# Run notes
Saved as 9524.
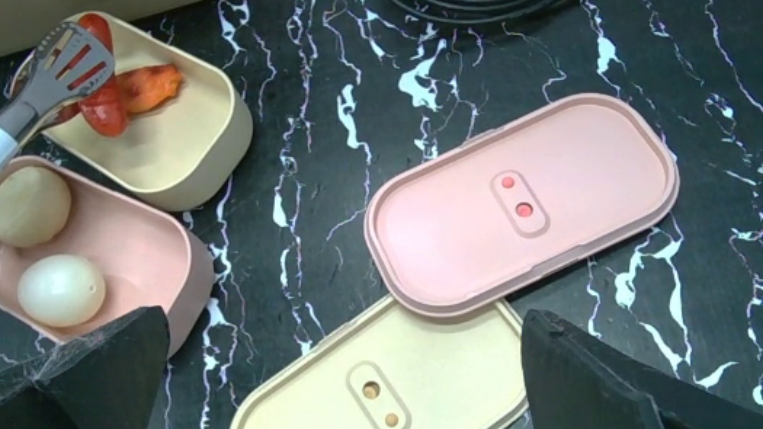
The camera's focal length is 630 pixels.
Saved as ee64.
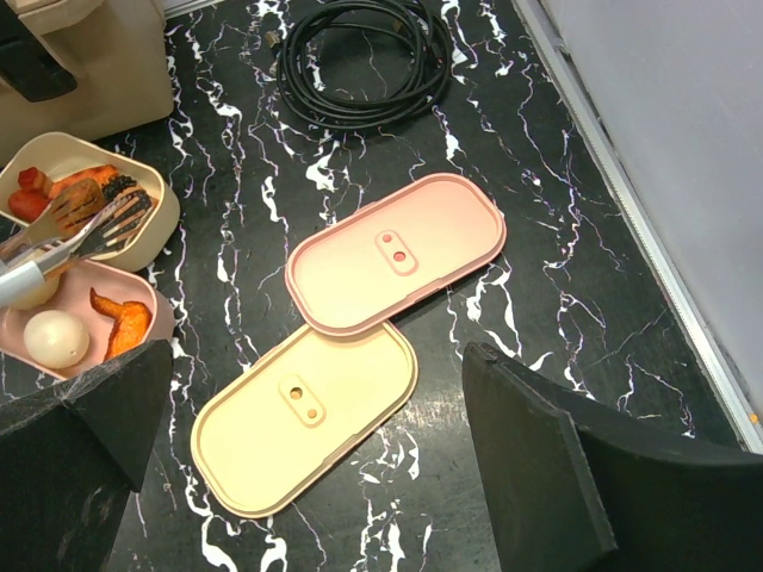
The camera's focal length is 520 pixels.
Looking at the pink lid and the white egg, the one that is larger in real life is the pink lid.
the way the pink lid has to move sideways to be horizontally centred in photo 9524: left.
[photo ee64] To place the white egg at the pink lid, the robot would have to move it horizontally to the right in the image.
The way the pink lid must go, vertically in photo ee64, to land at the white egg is down.
